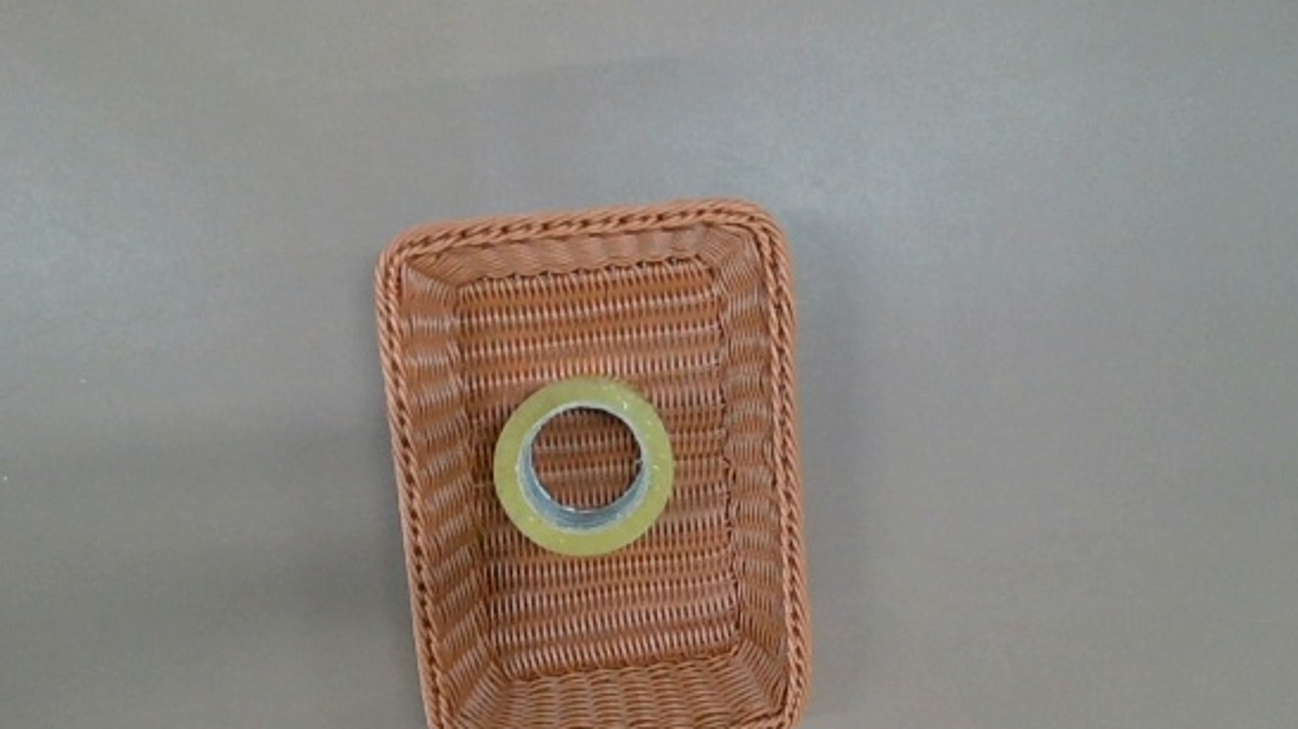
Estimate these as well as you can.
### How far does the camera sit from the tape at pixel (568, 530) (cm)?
57 cm.

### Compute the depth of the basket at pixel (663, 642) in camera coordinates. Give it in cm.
64 cm.

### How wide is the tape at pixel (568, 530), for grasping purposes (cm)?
11 cm.

